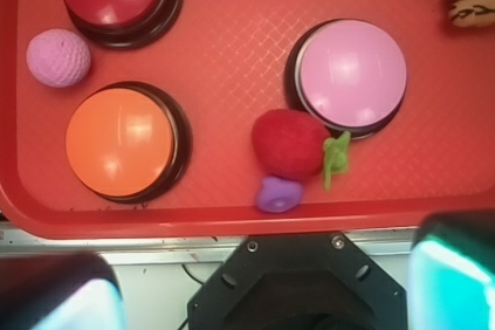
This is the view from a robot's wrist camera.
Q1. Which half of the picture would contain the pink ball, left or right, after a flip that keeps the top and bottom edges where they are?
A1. right

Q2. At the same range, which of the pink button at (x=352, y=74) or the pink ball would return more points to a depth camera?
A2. the pink button

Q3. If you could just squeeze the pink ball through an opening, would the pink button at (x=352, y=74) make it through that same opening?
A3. no

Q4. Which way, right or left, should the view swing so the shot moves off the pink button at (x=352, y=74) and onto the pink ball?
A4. left

